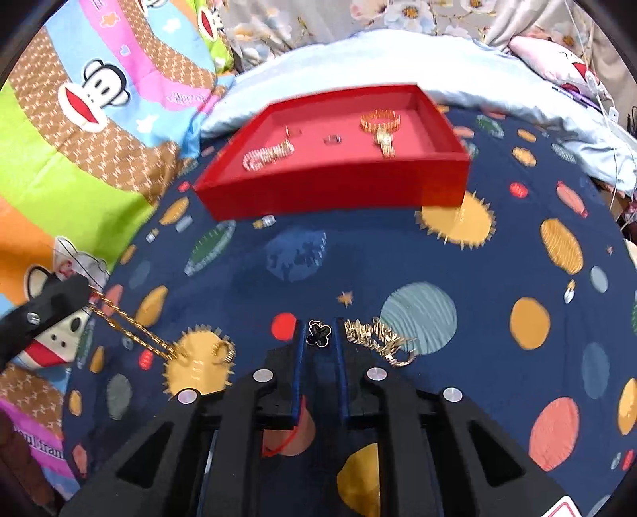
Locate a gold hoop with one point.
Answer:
(224, 352)

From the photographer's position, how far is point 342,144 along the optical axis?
28.1 centimetres

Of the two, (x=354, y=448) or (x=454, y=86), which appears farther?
(x=454, y=86)

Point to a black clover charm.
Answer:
[319,333]

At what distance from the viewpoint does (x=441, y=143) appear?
0.210m

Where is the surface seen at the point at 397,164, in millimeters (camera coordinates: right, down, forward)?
(56, -74, 160)

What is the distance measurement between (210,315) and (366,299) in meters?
0.122

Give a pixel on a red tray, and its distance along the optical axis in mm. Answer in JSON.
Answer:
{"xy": [331, 195], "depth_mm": 197}

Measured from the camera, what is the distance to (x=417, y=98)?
28.1 centimetres

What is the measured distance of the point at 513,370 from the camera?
0.343ft

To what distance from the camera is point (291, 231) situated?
20.3cm

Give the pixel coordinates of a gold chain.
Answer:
(127, 328)

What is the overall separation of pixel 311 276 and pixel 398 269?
6.2 centimetres

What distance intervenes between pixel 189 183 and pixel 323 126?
0.230 meters

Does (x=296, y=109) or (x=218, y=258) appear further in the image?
(x=296, y=109)

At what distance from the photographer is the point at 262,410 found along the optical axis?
6.8 centimetres

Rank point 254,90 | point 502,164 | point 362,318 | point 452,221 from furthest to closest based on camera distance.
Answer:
1. point 254,90
2. point 502,164
3. point 452,221
4. point 362,318

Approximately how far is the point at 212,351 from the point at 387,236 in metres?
0.158

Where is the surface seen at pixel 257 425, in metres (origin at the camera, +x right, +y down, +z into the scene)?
(-0.020, 0.050, 0.065)

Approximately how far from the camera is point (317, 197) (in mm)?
200

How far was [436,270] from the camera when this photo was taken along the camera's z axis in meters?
0.157
